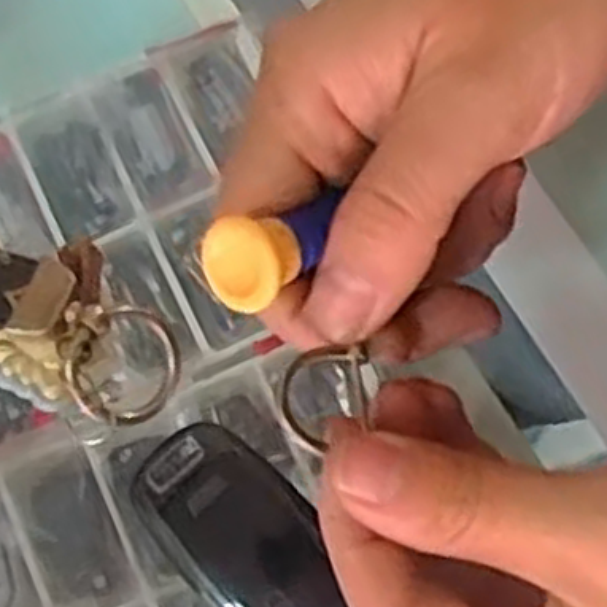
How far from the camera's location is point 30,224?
58.9 cm

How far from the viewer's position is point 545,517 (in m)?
0.189

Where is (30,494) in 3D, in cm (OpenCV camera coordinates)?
(-12.8, 9.0, 50.0)

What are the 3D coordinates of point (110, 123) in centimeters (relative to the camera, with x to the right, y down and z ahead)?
(-10.5, -9.8, 59.7)

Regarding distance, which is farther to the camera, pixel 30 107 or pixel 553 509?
pixel 30 107

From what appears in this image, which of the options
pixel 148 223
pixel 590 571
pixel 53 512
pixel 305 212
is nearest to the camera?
pixel 590 571

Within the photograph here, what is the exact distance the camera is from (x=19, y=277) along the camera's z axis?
28.0cm

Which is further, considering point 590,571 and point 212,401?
point 212,401

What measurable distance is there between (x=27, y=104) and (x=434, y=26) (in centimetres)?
44.1

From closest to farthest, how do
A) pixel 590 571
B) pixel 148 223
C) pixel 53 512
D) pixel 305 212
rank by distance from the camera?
pixel 590 571 < pixel 305 212 < pixel 53 512 < pixel 148 223

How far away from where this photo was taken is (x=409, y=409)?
0.218 meters

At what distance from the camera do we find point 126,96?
600 mm

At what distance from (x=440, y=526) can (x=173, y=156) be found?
1.422 ft

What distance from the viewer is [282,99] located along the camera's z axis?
210 mm

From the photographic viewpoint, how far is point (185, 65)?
61.3 centimetres

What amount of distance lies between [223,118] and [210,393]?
164mm

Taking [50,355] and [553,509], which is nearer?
[553,509]

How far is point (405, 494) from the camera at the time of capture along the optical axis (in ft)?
0.645

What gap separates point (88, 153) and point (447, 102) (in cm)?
41.8

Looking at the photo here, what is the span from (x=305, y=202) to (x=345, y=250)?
0.015 m

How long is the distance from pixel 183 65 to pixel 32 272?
353 mm

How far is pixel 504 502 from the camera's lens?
193mm

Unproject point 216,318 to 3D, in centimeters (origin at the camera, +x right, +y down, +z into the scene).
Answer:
(-4.6, 0.8, 57.5)
